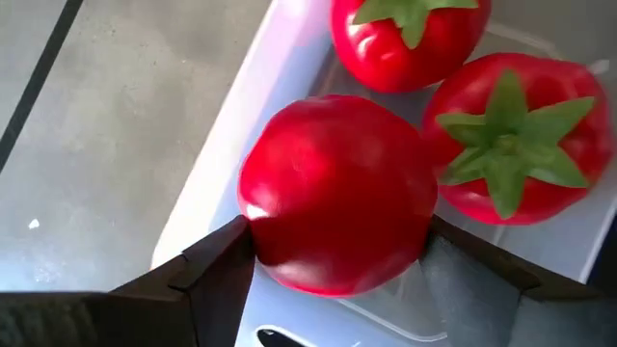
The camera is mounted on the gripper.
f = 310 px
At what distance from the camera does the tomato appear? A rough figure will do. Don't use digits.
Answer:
eight centimetres
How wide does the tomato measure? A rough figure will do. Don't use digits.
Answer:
six centimetres
